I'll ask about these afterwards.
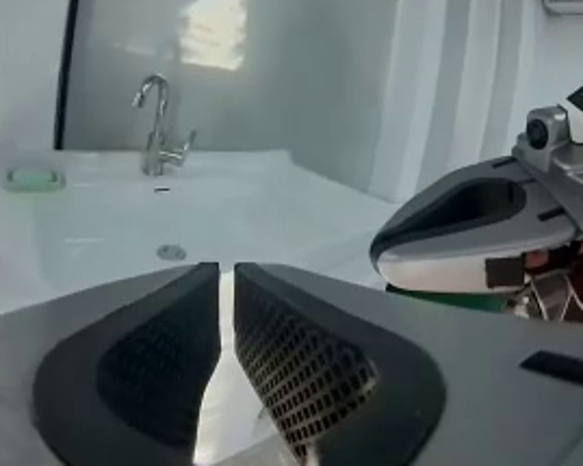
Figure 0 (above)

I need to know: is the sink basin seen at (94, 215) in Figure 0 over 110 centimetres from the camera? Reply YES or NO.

NO.

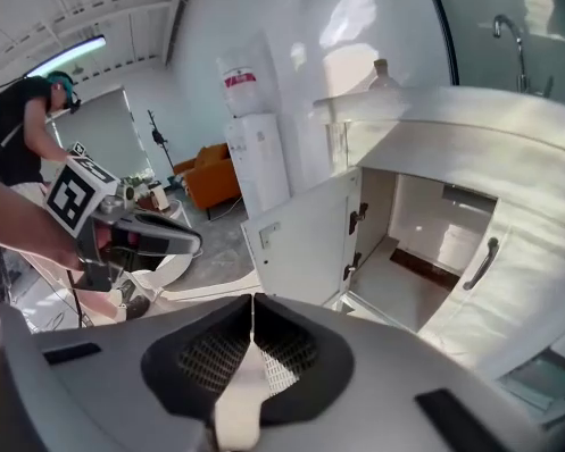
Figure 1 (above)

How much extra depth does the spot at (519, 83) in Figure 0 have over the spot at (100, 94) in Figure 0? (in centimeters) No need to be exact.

About 191 centimetres.

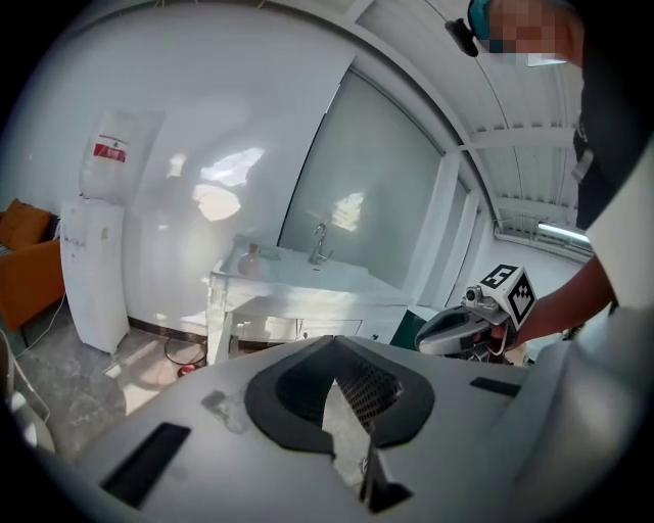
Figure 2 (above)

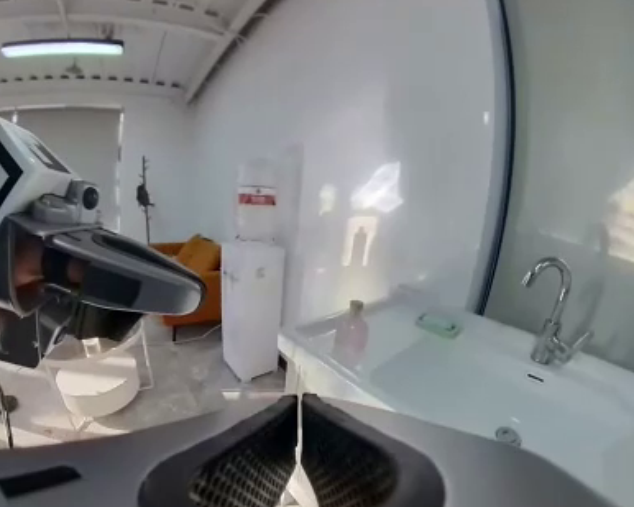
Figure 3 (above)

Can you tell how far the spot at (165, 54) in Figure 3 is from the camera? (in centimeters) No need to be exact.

About 235 centimetres.

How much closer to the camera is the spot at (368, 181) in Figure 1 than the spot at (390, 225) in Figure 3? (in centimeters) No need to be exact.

44 centimetres.

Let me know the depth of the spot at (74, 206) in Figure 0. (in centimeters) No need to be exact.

About 56 centimetres.

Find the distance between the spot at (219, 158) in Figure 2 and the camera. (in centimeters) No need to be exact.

About 65 centimetres.

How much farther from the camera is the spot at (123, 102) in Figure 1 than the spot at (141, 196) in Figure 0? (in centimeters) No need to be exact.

138 centimetres.

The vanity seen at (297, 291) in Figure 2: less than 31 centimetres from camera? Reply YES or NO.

NO.

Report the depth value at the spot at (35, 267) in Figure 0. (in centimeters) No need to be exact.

About 39 centimetres.

